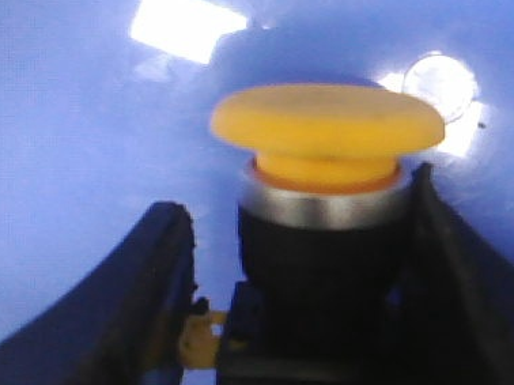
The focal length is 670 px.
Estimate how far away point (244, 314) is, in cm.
11.6
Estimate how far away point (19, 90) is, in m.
0.148
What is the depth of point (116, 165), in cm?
14.8
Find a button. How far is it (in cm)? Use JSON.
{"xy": [325, 155], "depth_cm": 10.8}
